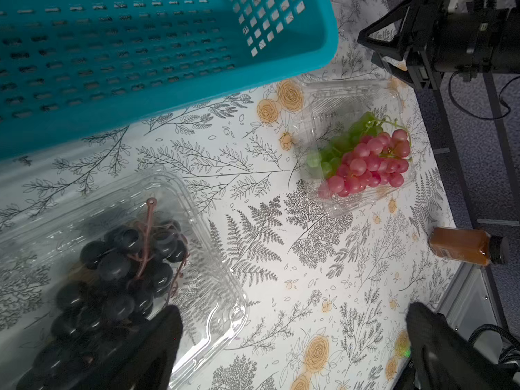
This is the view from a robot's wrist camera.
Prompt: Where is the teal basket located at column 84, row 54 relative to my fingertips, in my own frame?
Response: Left 0.164 m, up 0.089 m, forward 0.146 m

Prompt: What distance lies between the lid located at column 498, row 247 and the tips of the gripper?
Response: About 0.420 m

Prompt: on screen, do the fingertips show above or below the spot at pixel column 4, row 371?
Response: Above

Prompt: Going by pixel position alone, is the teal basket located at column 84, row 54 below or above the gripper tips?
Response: Above

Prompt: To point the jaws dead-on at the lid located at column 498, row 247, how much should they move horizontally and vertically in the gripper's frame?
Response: Right 0.322 m, down 0.160 m

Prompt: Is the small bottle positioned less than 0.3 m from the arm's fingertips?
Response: No

